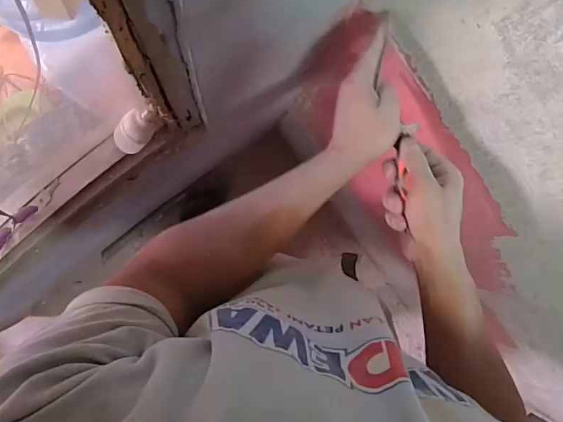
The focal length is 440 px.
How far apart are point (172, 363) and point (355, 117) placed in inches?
12.41

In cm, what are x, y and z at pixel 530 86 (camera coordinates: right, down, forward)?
(23.8, -11.9, 36.3)

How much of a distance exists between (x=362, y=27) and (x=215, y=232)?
0.401m

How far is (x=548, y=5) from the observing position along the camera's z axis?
283 millimetres

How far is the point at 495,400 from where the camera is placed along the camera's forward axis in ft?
1.320

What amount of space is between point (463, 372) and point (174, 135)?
1.892 ft

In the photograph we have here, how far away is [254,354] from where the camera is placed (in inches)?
10.45

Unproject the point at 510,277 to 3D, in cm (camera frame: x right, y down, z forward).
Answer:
(37.3, 11.9, 65.4)

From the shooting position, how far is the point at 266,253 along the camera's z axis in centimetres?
44.1

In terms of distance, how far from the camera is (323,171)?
44.8 cm

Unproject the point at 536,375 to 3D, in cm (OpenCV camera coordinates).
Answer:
(53.1, 37.4, 78.9)

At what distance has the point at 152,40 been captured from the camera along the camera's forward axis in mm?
363

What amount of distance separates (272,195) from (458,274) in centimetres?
20.3

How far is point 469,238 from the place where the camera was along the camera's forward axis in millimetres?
694

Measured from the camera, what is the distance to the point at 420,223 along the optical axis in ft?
1.398

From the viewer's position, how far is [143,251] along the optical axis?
38.3cm
